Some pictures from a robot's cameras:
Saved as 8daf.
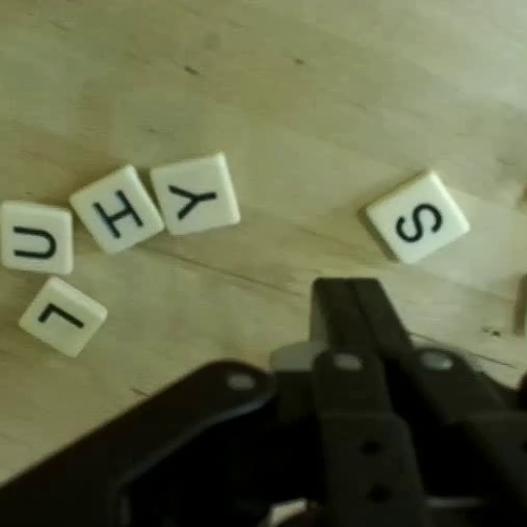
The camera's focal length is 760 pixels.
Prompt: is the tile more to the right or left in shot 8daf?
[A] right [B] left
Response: A

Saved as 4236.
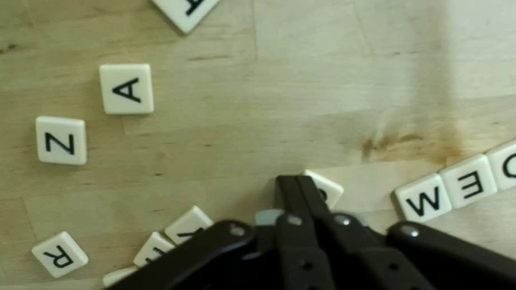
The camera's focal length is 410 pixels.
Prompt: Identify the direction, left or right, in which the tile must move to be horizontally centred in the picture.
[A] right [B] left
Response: A

